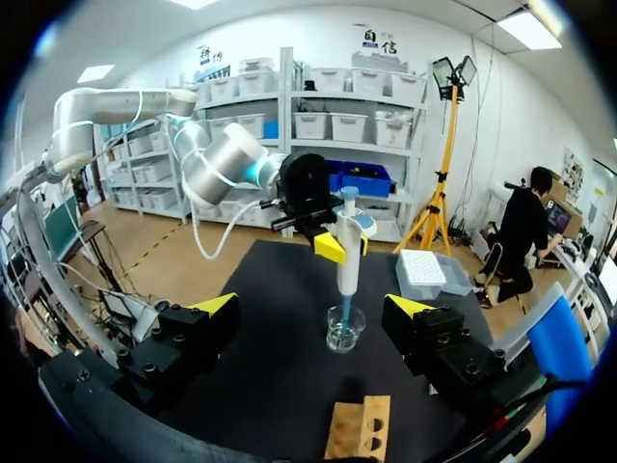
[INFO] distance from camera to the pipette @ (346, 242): 21.5 cm
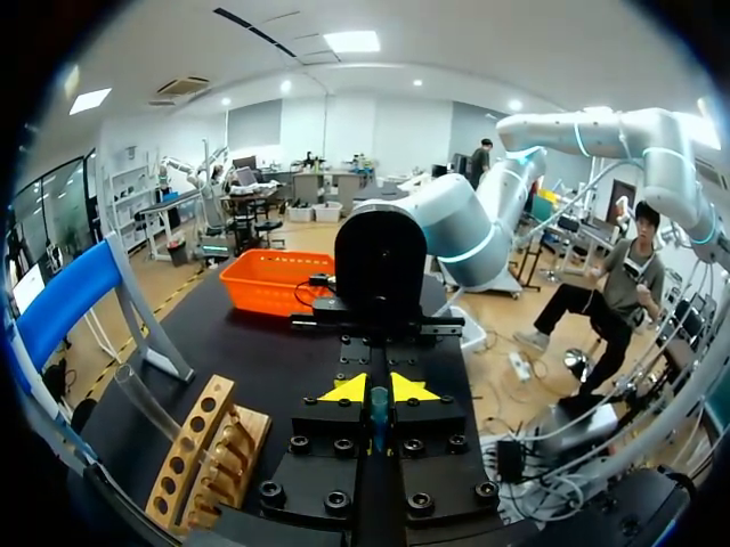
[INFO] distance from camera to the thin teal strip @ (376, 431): 9.1 cm
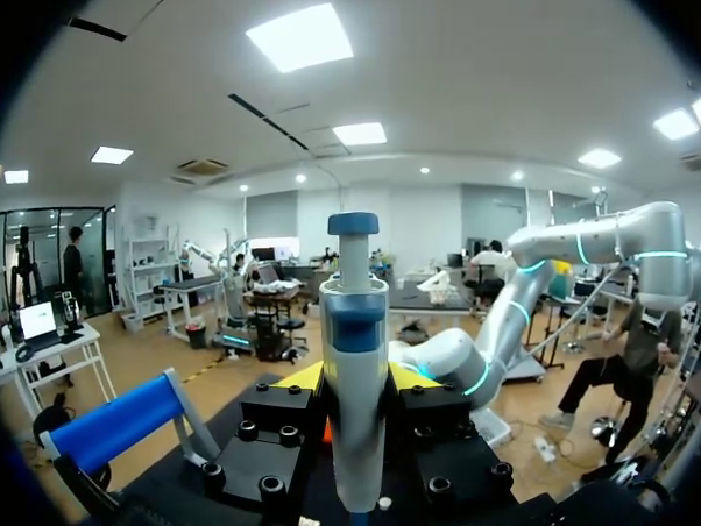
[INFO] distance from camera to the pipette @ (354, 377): 7.8 cm
